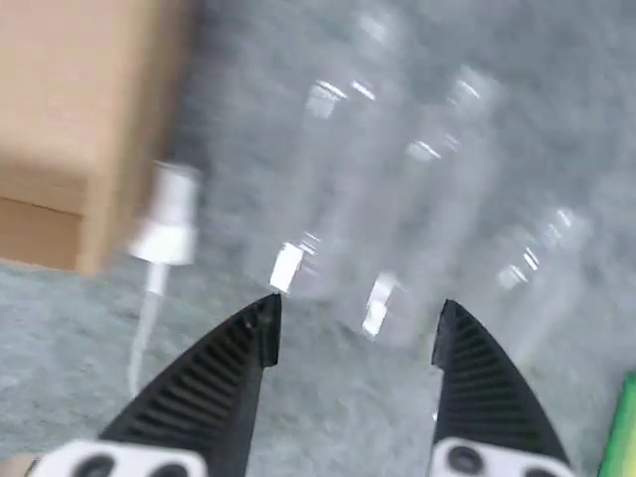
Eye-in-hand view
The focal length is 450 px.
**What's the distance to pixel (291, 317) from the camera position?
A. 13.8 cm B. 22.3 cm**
B

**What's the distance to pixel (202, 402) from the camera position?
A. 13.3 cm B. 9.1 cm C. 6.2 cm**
B

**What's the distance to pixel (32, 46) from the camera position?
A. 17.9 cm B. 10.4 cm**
A

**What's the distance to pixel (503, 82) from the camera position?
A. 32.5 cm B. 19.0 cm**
B

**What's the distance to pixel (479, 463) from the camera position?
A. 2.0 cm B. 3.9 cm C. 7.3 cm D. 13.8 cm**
C

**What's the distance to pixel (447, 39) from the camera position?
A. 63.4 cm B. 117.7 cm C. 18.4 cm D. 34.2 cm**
C

